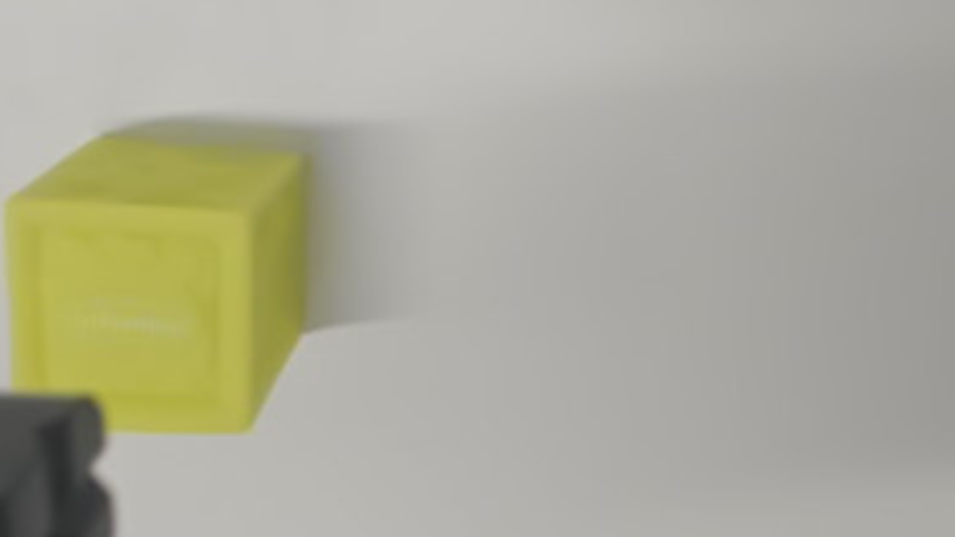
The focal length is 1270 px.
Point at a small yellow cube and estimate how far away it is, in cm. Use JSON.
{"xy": [154, 253], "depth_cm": 29.4}
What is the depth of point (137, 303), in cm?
29.5
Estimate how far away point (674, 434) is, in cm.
35.9
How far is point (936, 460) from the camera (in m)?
0.362
